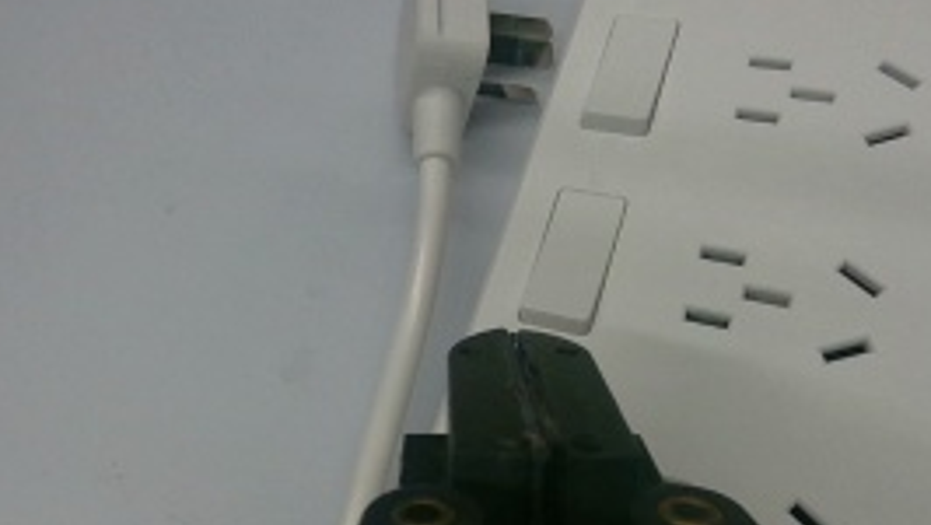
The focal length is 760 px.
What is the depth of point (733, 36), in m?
0.157
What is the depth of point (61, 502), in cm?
18.5
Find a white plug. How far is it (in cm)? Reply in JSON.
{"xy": [439, 19], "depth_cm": 16.6}
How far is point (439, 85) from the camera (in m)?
0.170
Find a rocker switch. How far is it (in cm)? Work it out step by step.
Location: (572, 257)
Edge pixels: (539, 251), (606, 270)
Size in pixels = sqrt((606 - 539)^2 + (270 - 251)^2) = 70 px
True size: about 1.4 cm
Distance from the camera = focal length * true size / size in pixels = 760 * 1.4 / 70 = 15.2 cm
